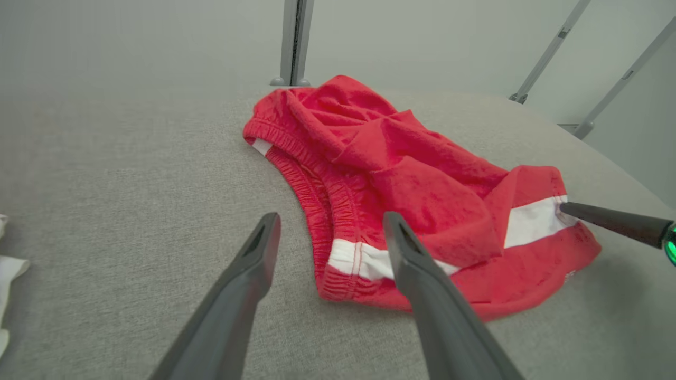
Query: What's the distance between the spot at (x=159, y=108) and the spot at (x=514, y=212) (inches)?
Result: Approximately 14.7in.
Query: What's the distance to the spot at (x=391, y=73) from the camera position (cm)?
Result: Approximately 79.4cm.
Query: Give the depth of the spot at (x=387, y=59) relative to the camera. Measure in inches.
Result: Approximately 29.8in.
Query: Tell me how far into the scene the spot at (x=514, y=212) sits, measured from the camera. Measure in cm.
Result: Approximately 23.8cm.
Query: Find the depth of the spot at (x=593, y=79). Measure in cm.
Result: Approximately 116.9cm.
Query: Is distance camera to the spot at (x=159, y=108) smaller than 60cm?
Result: Yes.
